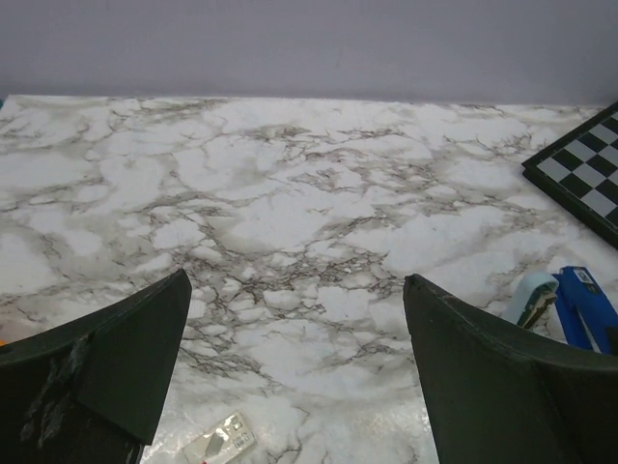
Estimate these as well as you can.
Q: Given the black-and-white checkerboard at column 584, row 184 and the small whitish flat block at column 220, row 440, return the one closer to the camera.
a. the black-and-white checkerboard
b. the small whitish flat block
A: b.
Q: Is the distance from the camera to point column 38, row 246 smaller than the distance from the camera to point column 389, row 433?
a. No
b. Yes
A: a.
Q: For this image, is the camera closer to point column 186, row 265 or not, when compared with point column 358, row 95?
a. Yes
b. No
A: a.
